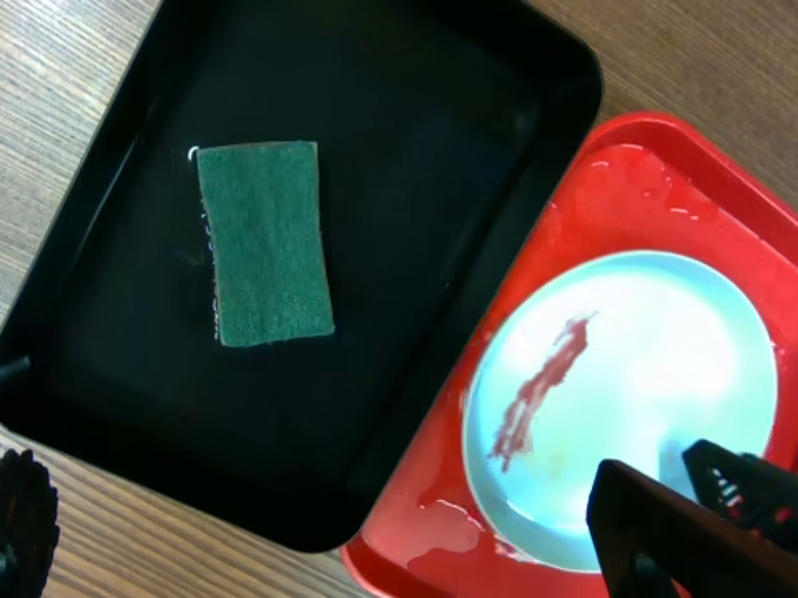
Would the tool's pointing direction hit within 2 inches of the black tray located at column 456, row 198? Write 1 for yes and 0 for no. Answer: 0
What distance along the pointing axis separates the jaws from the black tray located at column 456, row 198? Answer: approximately 20.5 centimeters
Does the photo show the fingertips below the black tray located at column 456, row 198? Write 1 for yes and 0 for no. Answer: 1
